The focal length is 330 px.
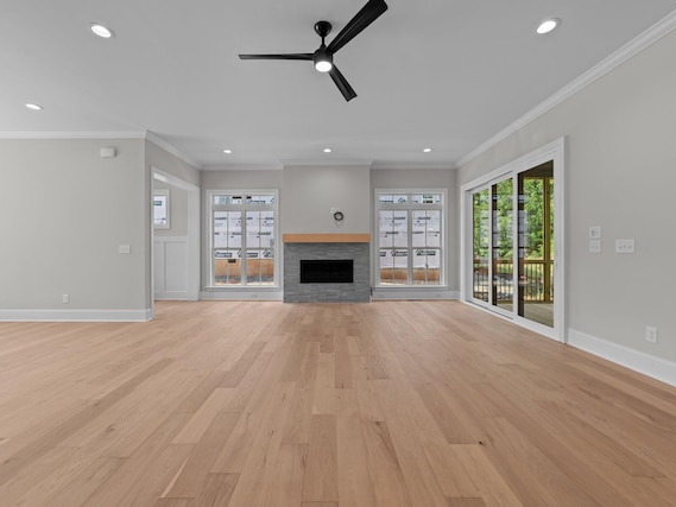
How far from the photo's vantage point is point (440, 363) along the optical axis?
293cm

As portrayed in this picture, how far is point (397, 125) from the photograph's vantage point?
4624mm

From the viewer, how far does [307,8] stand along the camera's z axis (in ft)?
7.58

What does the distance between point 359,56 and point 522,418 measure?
3.01 meters

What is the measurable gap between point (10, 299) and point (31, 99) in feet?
9.63

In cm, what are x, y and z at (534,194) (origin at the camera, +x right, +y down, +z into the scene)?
(273, -83, 466)

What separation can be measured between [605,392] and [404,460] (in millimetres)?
1744

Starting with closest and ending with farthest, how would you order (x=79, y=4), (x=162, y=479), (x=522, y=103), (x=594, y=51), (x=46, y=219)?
(x=162, y=479) → (x=79, y=4) → (x=594, y=51) → (x=522, y=103) → (x=46, y=219)

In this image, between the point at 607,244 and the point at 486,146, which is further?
the point at 486,146

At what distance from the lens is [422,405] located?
6.97 ft

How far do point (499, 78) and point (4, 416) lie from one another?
4772 millimetres

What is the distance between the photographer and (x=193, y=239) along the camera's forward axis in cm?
668

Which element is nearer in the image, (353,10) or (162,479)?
(162,479)

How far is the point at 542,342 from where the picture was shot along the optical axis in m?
3.63

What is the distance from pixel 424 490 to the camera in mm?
1355

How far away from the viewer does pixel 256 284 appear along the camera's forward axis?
6980 mm

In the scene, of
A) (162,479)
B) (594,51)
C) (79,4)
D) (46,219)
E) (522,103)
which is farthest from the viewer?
(46,219)

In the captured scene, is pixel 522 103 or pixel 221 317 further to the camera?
pixel 221 317

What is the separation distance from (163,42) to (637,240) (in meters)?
4.23

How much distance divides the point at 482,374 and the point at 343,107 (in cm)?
323

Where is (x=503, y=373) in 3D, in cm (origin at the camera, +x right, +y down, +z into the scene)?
(134, 98, 271)

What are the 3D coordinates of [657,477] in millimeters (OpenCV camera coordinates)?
(1384, 975, 1466)

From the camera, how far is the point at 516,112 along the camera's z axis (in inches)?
165
